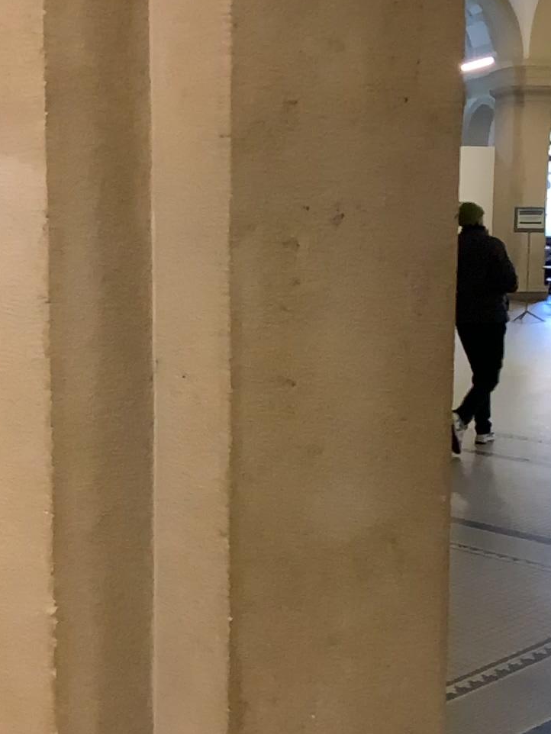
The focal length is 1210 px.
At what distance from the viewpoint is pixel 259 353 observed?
1.80 metres

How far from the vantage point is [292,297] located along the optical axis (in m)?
1.83

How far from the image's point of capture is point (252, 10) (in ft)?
5.66

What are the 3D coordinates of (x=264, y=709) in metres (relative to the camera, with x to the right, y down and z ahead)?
(-0.02, 0.53, 1.88)

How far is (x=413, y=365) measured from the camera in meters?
2.01

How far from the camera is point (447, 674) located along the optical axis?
168 inches

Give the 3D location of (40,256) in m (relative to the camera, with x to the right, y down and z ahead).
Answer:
(-0.33, -0.16, 1.72)

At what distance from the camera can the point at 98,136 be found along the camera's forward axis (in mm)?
1796

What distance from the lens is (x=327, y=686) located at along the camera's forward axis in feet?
6.44

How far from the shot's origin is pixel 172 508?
1823mm

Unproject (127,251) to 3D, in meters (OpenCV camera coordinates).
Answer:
(-0.23, -0.18, 1.84)

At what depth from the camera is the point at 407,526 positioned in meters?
2.05
